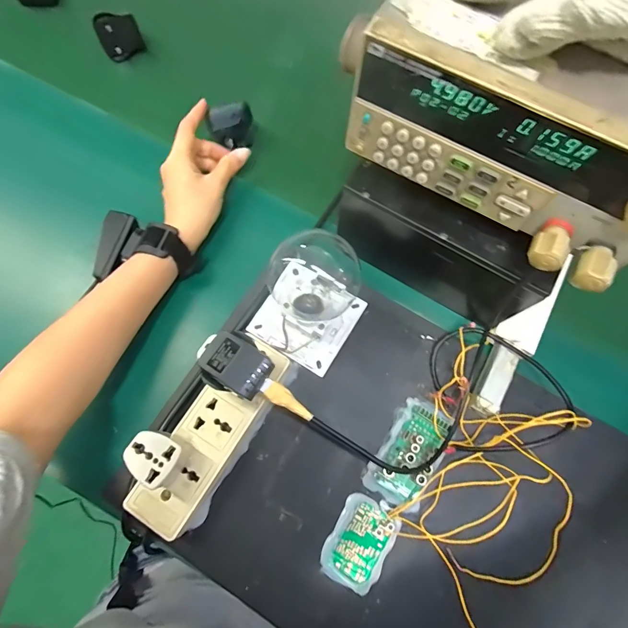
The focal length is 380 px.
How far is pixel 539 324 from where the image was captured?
14.46 inches

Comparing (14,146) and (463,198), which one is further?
(14,146)

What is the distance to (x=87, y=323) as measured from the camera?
0.307m

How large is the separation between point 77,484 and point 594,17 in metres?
0.464

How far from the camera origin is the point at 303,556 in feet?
1.048

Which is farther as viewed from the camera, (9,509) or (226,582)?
(226,582)

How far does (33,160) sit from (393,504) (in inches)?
33.53

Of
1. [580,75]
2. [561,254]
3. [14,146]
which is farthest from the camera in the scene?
[14,146]

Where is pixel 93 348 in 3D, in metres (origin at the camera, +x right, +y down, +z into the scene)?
(-0.180, 0.028, 0.312)

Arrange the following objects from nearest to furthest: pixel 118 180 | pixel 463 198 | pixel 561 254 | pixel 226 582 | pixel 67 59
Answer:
pixel 561 254 < pixel 463 198 < pixel 226 582 < pixel 67 59 < pixel 118 180

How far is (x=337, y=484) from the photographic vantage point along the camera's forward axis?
337 millimetres

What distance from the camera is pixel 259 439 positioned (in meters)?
0.346

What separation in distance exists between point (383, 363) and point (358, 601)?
0.653 ft

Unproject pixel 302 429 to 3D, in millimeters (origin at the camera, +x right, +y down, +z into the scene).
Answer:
(-10, 106, 351)

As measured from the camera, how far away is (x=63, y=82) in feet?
2.028

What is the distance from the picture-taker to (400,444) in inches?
13.54

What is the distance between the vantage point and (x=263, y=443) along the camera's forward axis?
34.6 cm

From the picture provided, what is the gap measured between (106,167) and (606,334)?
36.48 inches

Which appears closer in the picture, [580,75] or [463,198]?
[580,75]

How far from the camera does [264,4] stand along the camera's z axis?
57.0cm

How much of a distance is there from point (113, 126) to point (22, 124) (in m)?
0.148

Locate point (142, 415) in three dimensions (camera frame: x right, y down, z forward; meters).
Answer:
(-0.168, 0.099, 0.372)

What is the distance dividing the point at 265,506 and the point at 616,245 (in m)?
0.328
